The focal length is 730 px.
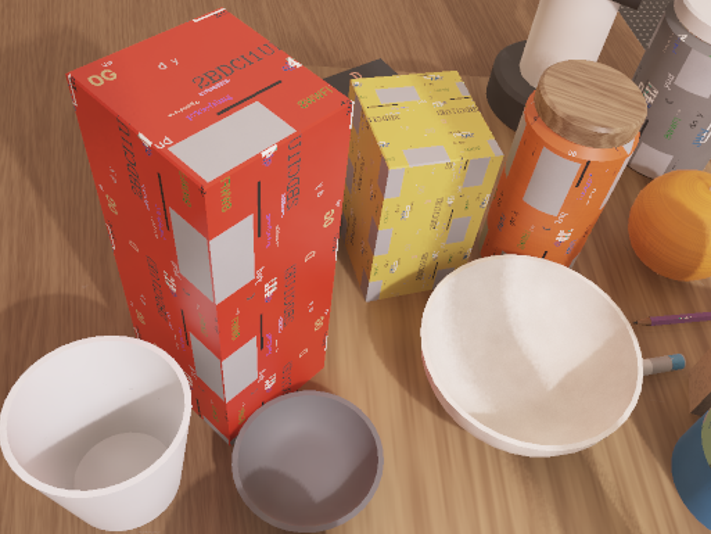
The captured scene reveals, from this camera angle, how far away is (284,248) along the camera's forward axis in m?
0.32

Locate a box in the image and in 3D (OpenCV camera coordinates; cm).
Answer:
[415,181], at (3.3, -4.7, 39.7)

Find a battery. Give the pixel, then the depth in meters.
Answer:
(663, 364), 0.459 meters

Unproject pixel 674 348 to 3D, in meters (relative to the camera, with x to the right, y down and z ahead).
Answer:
(0.218, 0.056, 0.479)

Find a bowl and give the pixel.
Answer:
[308,461]

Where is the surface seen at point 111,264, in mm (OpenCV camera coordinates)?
(-154, -1, 482)

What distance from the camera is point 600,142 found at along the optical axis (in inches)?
15.32

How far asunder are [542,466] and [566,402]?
0.147 ft

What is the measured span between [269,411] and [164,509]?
7.2cm

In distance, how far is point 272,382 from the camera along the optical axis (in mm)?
399

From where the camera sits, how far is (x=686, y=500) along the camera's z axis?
408mm

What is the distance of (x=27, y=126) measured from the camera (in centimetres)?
54.9

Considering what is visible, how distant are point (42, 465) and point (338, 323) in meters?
0.19

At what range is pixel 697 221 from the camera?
46.3 centimetres

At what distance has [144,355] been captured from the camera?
36.1 centimetres

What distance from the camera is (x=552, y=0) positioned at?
1.749 feet
